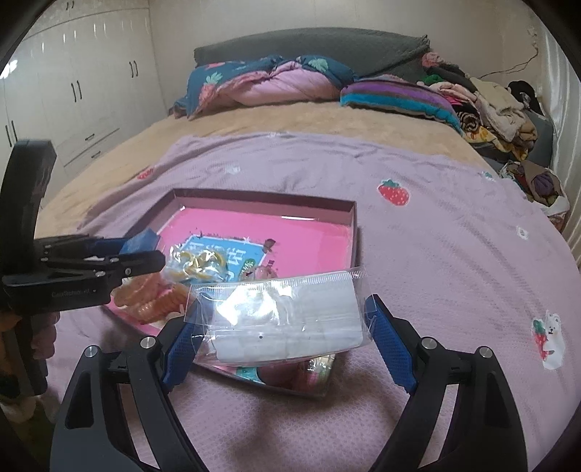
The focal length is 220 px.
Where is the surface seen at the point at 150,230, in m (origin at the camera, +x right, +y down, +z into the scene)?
(-0.125, -0.008, 0.174)

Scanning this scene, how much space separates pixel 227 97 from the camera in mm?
1049

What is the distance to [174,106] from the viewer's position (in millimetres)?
1237

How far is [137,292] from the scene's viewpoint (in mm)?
206

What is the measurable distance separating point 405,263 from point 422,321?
3.00 inches

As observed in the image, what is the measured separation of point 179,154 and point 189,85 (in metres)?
0.94

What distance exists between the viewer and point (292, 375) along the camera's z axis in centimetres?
14.0

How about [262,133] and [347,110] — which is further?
[347,110]

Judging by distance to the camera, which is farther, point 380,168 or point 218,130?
point 218,130

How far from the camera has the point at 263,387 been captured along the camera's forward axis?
133mm

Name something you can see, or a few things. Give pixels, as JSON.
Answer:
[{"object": "clear plastic bag", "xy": [283, 316]}]

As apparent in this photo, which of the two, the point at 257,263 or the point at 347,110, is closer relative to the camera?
the point at 257,263

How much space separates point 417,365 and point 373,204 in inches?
11.52

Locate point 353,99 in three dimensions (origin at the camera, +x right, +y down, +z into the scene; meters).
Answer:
(0.308, -0.663, 0.882)

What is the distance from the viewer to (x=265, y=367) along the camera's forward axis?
14.4cm

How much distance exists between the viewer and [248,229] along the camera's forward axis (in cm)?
30.2

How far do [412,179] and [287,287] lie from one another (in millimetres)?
385

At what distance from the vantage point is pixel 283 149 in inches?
19.41
